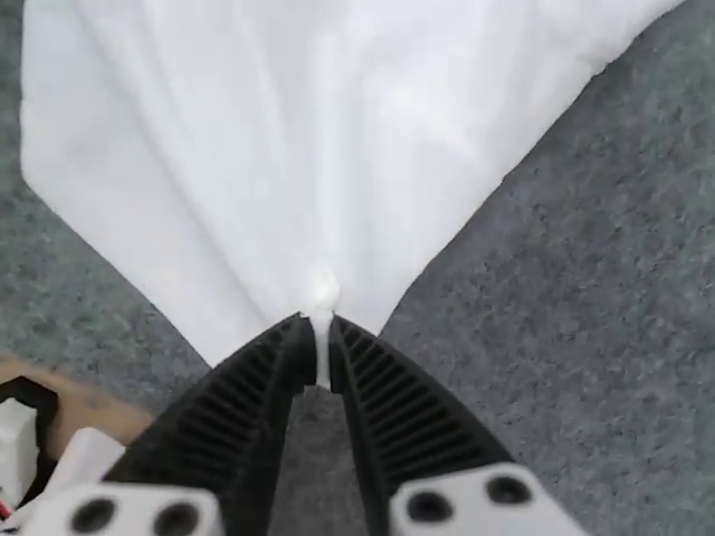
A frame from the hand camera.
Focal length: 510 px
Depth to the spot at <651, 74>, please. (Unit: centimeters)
18.2 cm

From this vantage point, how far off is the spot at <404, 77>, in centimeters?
16.4 cm

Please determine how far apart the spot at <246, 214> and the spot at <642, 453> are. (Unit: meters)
0.208 m

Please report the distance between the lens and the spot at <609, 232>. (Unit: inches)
7.7 in

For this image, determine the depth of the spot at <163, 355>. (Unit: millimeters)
174 mm

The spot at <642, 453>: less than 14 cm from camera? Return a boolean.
false

